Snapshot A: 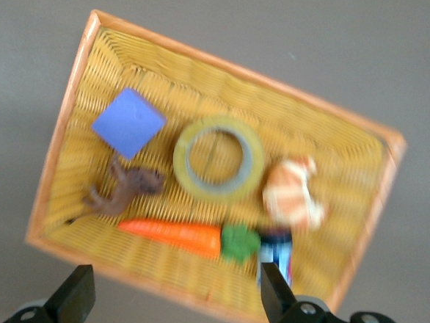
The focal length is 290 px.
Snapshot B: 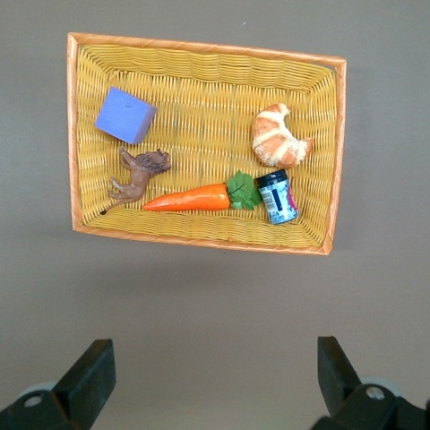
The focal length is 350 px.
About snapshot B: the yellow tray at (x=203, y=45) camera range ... 18.6 inches.
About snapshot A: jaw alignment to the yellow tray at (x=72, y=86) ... Left by 4.9 inches; up by 5.0 inches.
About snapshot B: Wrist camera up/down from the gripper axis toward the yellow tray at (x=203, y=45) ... Up.
